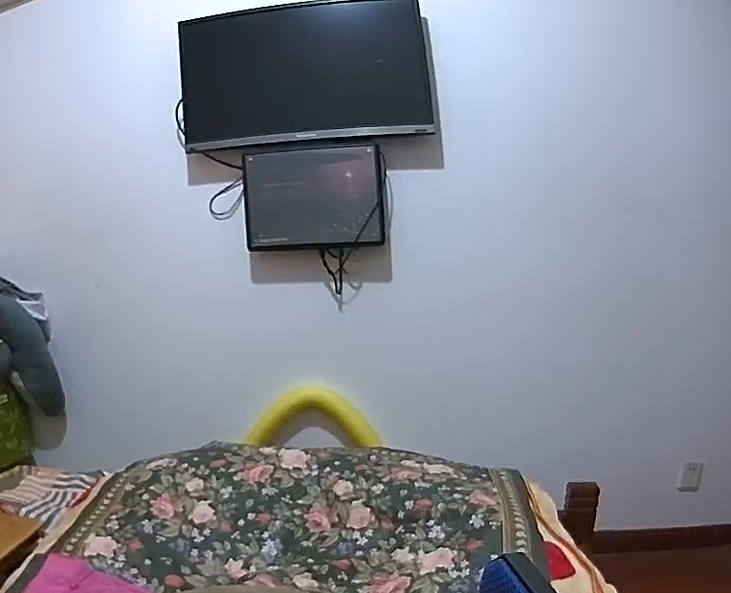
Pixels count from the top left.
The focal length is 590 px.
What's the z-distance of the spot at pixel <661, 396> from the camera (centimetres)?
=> 170.8 cm
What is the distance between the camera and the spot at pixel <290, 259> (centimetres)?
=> 175.3 cm
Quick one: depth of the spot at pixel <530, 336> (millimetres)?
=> 1723 mm
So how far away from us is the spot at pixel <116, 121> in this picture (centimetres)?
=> 175.6 cm
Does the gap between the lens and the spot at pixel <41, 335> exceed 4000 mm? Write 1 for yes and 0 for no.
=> 0
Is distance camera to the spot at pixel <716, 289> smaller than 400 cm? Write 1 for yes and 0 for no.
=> 1
